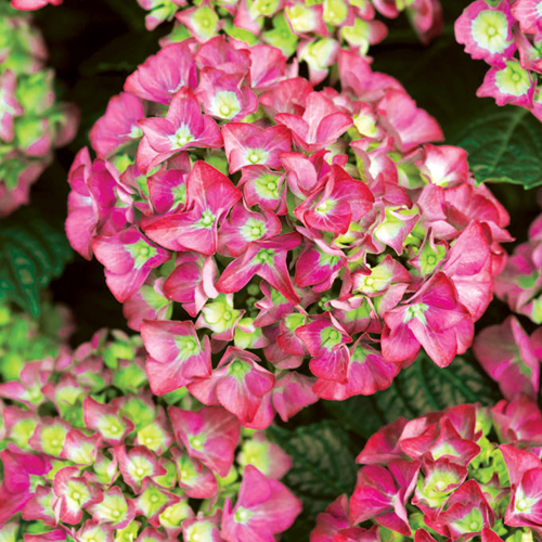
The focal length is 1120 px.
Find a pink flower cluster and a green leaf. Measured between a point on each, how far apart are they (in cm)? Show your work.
Pink flower cluster: pixel (281, 229), depth ≈ 35.8 cm
Green leaf: pixel (415, 395), depth ≈ 44.9 cm
Gap in the image plane ≈ 8.4 cm
Depth gap = 44.9 − 35.8 = 9.1 cm
Distance = √(gap in the image plane² + depth gap²) = √(8.4² + 9.1²) = 12.4 cm
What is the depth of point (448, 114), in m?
0.472
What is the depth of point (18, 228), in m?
0.490
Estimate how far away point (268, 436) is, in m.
0.436
